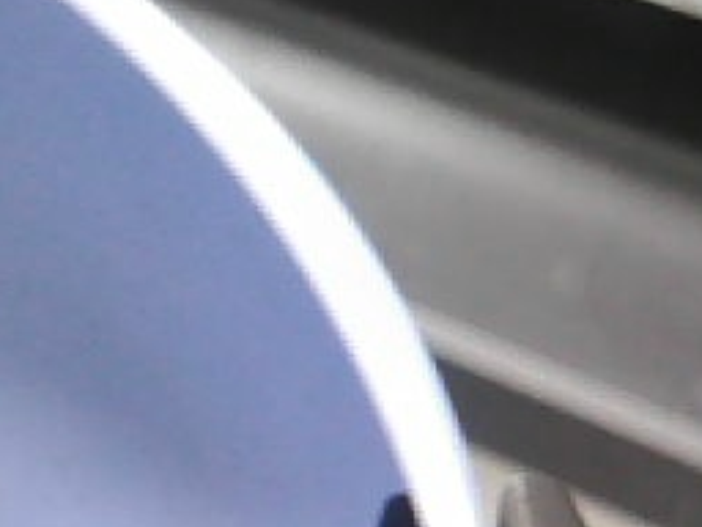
Question: What's the depth to the spot at (577, 522) (inches)?
Answer: about 4 inches

Question: Compute the norm of the vector from the spot at (335, 278) to the spot at (626, 311). (Unit: inches)
Answer: about 11 inches

Question: how far the spot at (67, 102) from the spot at (357, 149)
(Unit: inches)
Answer: about 11 inches

Question: How far does the camera sit from the spot at (67, 102) (inches)?
Answer: about 5 inches

Question: Estimate the true distance between the spot at (108, 174) and the spot at (366, 360). (Unit: inches)
Answer: about 2 inches

Question: Depth to the spot at (335, 278), please. (Unit: inches)
Answer: about 4 inches

Question: What distance separates the spot at (357, 149) from the camera (inches)?
Answer: about 16 inches

